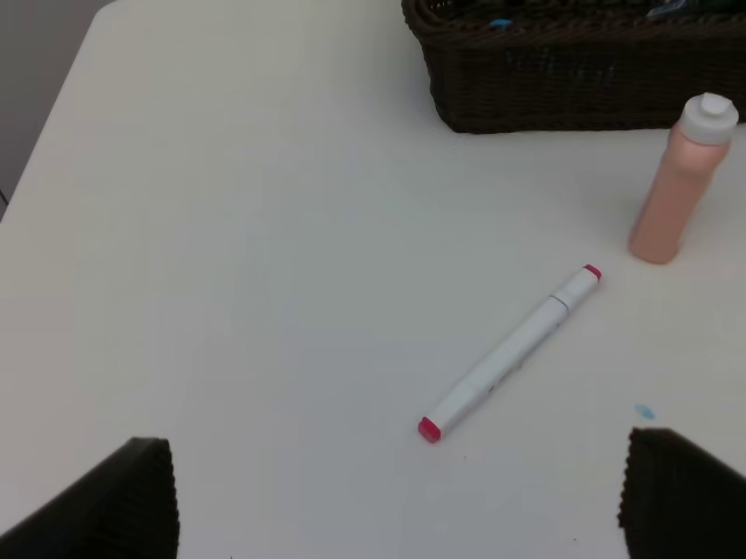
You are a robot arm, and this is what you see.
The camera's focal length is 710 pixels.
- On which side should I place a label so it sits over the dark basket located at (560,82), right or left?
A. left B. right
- B
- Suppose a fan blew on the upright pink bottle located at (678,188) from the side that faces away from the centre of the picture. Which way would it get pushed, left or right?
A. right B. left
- B
